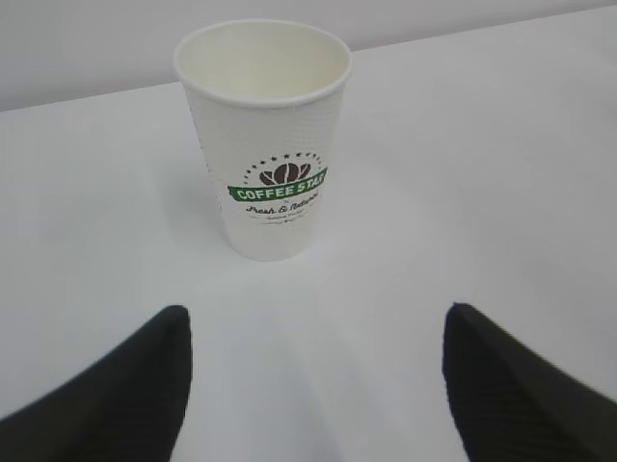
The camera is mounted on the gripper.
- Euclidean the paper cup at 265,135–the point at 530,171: 25.1 cm
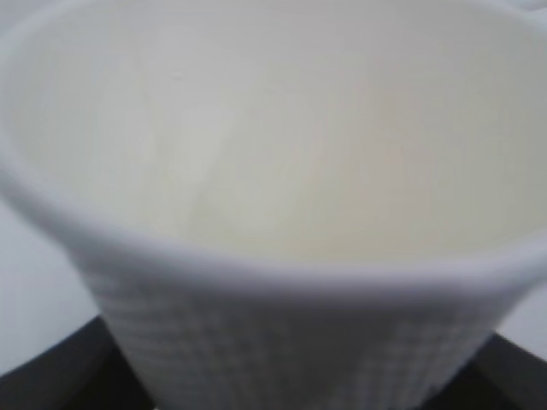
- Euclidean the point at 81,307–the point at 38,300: 1.7 cm
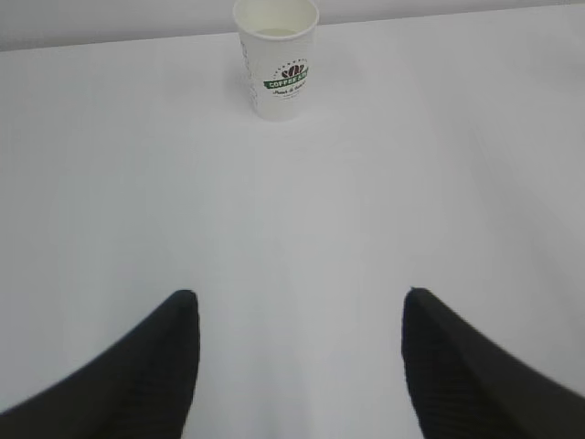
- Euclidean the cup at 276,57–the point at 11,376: 30.3 cm
